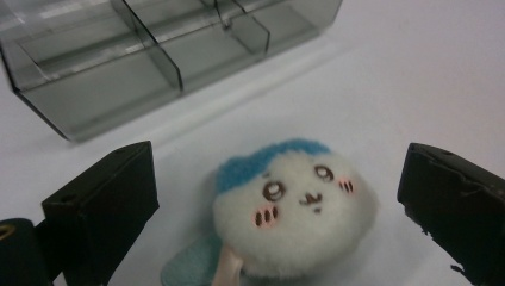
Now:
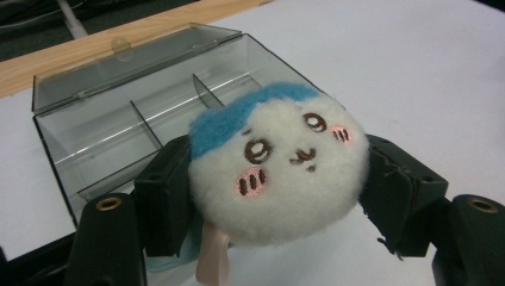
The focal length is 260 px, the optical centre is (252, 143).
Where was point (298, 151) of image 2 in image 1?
moved
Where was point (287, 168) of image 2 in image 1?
moved
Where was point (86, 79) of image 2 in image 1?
out of view
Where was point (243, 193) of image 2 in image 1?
moved
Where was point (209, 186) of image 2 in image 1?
moved
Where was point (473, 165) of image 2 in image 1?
[493, 67]
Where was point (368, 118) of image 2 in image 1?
[376, 18]
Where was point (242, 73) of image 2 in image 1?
out of view
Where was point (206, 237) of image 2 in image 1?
on the gripper
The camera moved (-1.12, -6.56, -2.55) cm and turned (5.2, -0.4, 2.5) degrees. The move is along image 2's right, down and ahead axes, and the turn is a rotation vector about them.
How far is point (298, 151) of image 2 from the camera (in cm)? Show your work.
Match in image 1: it moved, so can't triangulate
Depth ~ 6.7 cm
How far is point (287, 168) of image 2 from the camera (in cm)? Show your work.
Match in image 1: it moved, so can't triangulate
Depth ~ 6.5 cm
